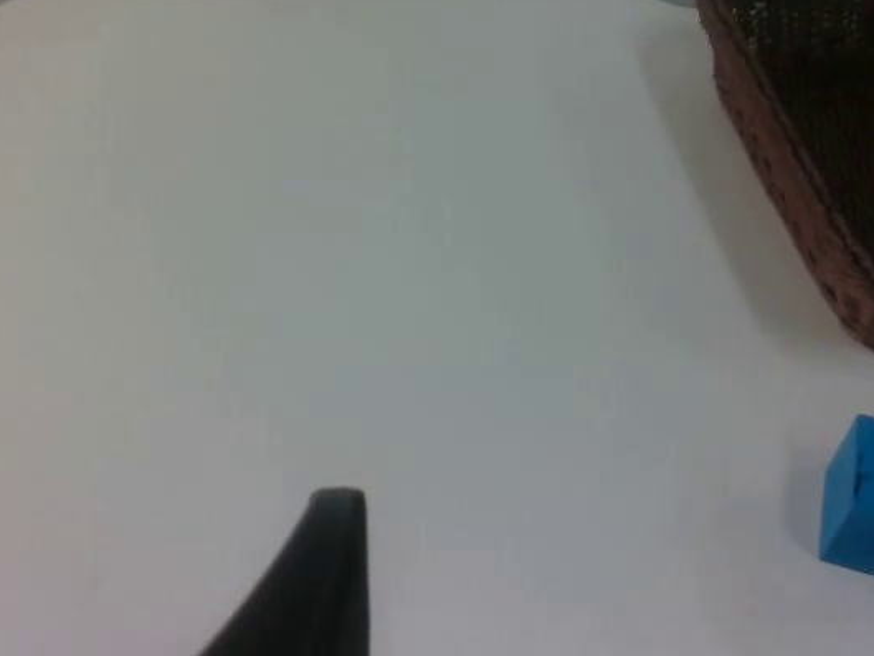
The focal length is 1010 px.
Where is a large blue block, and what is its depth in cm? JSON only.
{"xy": [871, 499], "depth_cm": 43.0}
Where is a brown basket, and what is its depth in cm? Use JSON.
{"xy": [826, 128], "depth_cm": 65.6}
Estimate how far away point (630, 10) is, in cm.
75.3
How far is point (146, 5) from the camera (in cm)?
76.7
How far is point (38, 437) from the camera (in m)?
0.52
